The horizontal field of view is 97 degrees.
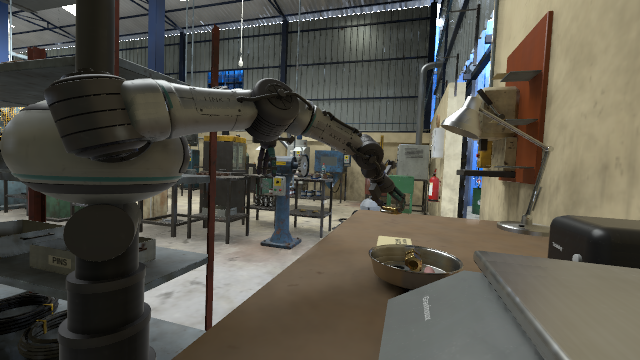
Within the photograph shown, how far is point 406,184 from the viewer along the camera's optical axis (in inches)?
194.27

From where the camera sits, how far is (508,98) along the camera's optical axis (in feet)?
4.398

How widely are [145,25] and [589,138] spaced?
12.747 metres

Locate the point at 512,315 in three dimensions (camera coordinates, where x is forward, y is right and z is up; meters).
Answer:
(0.208, 0.140, -0.098)

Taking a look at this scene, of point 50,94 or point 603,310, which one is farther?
point 50,94

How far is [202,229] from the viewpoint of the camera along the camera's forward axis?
13.579 ft

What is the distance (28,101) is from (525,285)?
218.5 cm

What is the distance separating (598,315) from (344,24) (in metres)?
9.533

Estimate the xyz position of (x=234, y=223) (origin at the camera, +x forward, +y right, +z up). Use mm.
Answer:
(4638, -1382, -703)

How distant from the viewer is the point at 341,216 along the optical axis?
5.723 meters

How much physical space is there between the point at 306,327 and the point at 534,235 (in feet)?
2.881

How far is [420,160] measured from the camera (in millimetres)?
5830

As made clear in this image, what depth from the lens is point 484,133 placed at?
1.378 m

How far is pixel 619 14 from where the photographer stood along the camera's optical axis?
0.740 meters

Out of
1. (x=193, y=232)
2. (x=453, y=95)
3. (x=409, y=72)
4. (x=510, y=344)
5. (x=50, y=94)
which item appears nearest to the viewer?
(x=510, y=344)

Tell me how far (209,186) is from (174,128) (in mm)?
1013

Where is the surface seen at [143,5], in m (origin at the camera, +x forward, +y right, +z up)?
(9.058, -5.570, 5.507)

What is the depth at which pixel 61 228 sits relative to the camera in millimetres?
1385

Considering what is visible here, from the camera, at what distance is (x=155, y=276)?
1069mm

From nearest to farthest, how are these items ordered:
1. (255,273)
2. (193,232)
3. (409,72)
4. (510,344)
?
(510,344) → (255,273) → (193,232) → (409,72)

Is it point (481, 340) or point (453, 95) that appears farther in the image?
point (453, 95)

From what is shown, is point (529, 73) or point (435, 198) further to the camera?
point (435, 198)

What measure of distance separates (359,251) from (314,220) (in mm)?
4581
